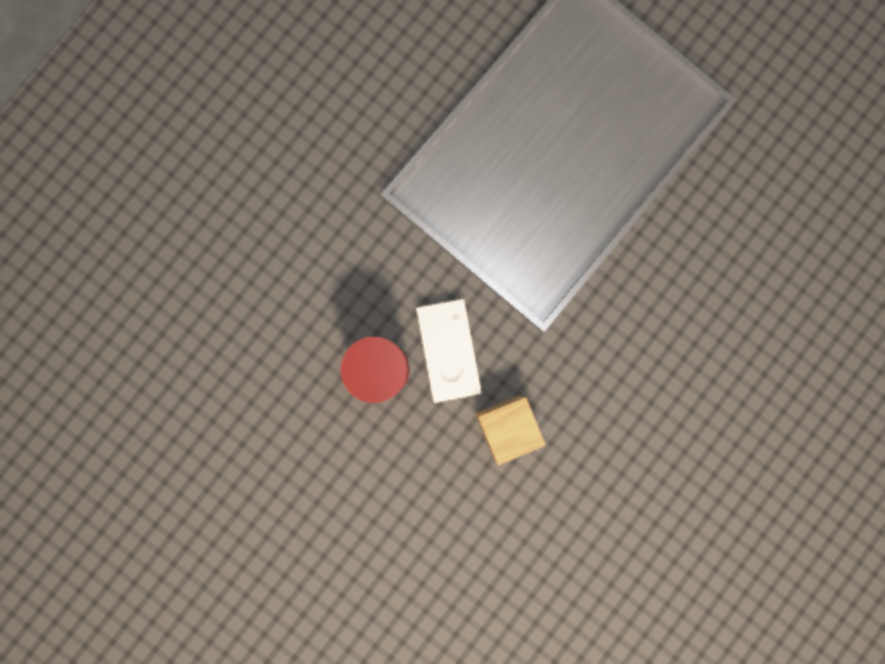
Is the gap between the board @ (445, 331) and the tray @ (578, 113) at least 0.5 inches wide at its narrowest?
Yes
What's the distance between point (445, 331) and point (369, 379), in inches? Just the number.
3.4
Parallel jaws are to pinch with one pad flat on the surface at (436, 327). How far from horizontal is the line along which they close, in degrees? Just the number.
90
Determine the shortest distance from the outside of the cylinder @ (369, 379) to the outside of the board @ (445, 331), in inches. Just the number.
0.5
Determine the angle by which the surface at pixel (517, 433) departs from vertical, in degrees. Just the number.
90
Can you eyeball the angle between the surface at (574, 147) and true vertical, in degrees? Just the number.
90
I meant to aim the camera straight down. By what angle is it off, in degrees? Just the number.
3
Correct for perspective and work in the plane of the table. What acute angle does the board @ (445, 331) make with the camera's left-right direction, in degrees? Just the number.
79
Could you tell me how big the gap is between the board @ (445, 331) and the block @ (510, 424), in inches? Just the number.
0.5
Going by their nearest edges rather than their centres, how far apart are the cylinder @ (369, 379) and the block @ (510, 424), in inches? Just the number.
2.2
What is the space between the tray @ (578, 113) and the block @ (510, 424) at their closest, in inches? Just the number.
2.0
